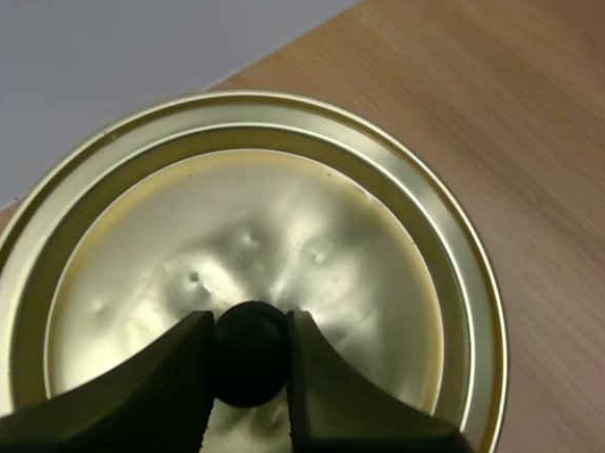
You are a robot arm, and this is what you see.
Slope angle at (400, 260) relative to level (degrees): 14°
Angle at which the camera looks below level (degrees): 69°
